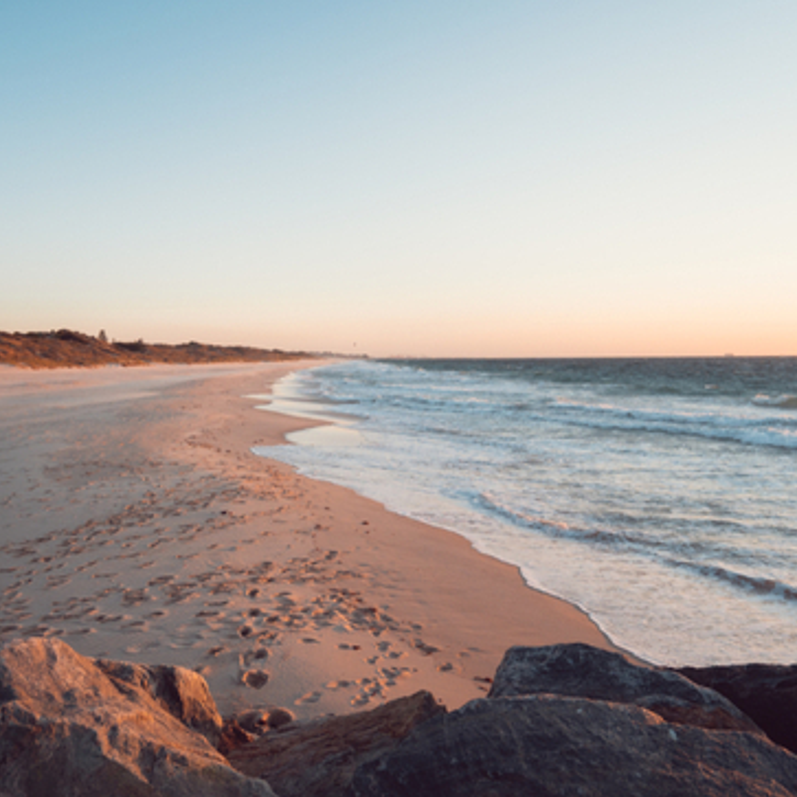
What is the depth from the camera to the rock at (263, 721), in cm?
386.1
